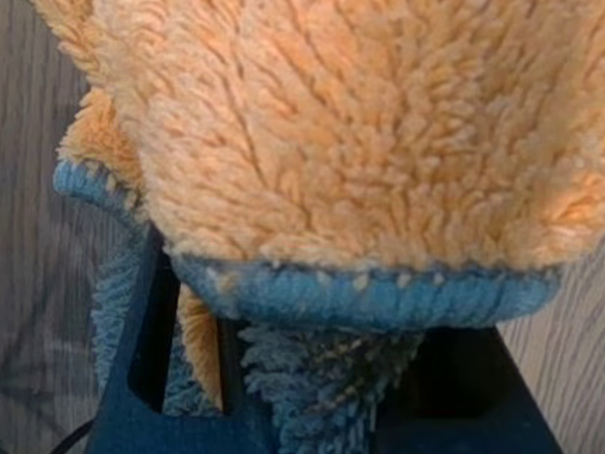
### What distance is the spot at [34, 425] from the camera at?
roughly 55 cm

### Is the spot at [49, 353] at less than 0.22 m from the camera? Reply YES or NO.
NO

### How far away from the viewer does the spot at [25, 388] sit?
roughly 54 cm

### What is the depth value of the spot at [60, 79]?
roughly 45 cm

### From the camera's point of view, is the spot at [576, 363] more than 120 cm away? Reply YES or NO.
NO

